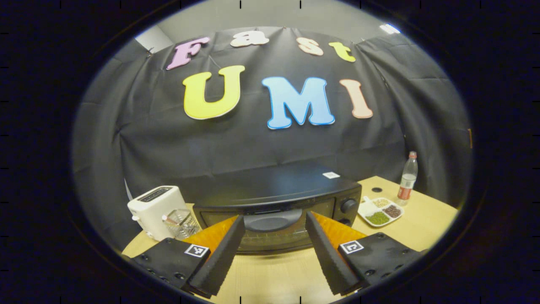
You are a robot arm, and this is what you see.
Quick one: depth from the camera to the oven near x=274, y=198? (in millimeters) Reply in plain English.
It's about 248 millimetres away.
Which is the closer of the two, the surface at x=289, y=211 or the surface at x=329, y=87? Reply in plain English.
Pretty sure it's the surface at x=289, y=211.
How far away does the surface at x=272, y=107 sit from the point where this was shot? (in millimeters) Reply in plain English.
626 millimetres.
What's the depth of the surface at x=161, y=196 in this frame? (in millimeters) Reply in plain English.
Estimated at 327 millimetres.
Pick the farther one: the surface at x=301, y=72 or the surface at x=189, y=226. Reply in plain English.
The surface at x=301, y=72 is the farther one.
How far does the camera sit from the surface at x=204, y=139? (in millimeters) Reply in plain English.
About 590 millimetres from the camera.
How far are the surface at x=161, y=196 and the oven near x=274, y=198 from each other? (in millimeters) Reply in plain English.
Close to 389 millimetres.
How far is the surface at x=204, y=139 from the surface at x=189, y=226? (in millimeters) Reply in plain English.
~443 millimetres
